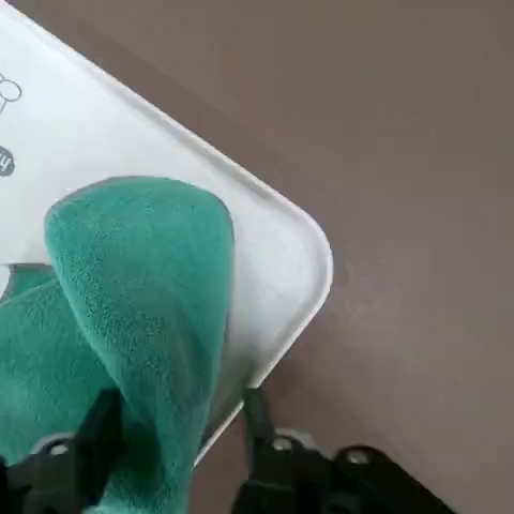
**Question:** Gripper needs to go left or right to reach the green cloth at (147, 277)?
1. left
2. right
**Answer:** 1.

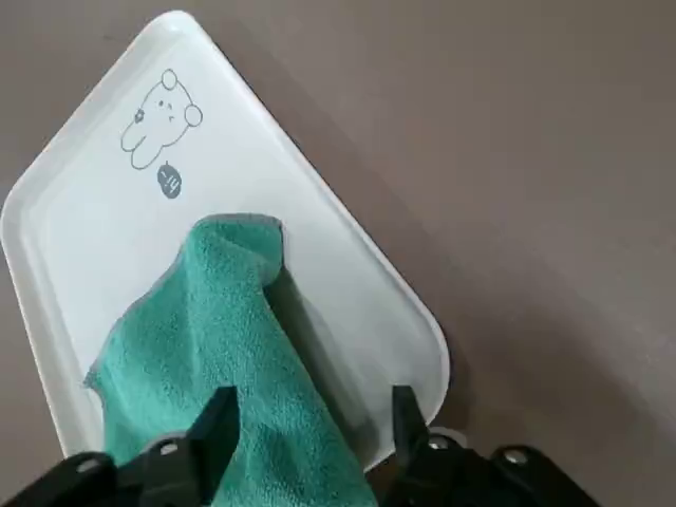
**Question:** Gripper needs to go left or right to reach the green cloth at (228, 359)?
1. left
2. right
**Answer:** 1.

